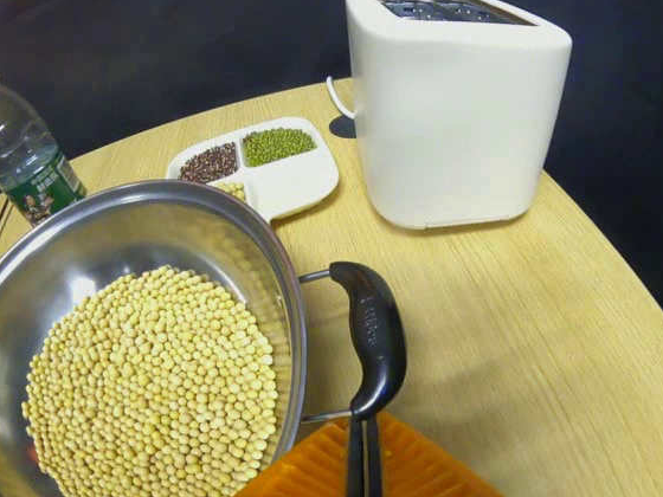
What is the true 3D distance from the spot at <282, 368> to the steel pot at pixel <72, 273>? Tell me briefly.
~7.0 inches
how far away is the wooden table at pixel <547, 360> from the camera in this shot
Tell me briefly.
Close to 7.2 inches.
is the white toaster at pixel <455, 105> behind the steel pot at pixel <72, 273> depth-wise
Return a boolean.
False
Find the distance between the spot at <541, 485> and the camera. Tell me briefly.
I'd estimate 5.3 inches.
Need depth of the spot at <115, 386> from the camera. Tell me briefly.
7.7 inches from the camera.
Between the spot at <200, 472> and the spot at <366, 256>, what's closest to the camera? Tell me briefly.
The spot at <200, 472> is nearer the lens.
